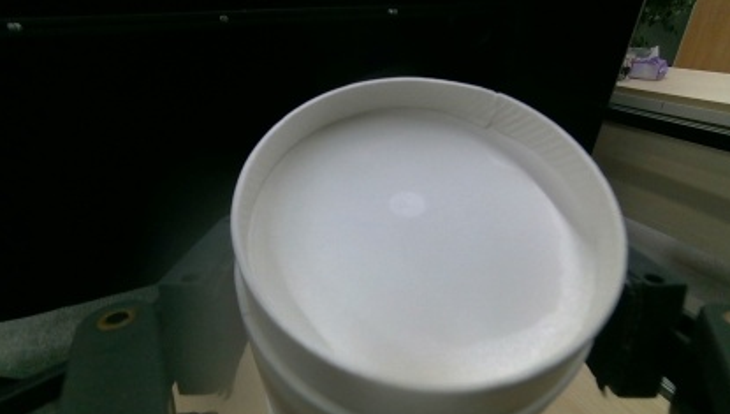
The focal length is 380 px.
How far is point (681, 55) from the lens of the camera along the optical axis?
3273 millimetres

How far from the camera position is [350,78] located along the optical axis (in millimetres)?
1221

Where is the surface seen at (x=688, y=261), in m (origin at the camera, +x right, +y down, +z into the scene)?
(1.435, 0.241, 1.679)

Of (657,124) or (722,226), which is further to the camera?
(722,226)

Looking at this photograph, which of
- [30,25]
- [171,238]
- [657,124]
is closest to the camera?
[30,25]

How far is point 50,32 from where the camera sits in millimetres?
892

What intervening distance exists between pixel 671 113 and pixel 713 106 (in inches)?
4.18

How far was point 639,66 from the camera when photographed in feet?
4.935

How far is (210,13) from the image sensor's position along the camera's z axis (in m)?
1.016

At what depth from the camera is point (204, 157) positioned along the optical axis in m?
1.151

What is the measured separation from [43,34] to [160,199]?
0.484 metres

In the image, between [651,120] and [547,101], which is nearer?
[651,120]

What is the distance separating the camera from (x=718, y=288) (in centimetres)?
153.8

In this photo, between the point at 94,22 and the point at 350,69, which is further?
the point at 350,69

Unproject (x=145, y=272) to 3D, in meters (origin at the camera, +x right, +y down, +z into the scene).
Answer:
(-0.720, 0.213, 1.241)

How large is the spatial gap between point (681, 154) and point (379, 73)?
3.522 ft

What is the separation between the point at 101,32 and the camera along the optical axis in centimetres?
93.0

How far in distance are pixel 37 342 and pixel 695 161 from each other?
239.3 cm

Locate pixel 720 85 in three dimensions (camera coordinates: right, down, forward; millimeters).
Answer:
(1281, -438, 1372)

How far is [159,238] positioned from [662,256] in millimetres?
2071

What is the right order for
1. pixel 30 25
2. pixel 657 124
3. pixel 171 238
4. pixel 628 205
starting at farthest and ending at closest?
pixel 628 205, pixel 171 238, pixel 657 124, pixel 30 25

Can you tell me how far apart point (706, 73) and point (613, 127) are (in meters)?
0.509

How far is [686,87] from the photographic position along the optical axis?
4.500 ft
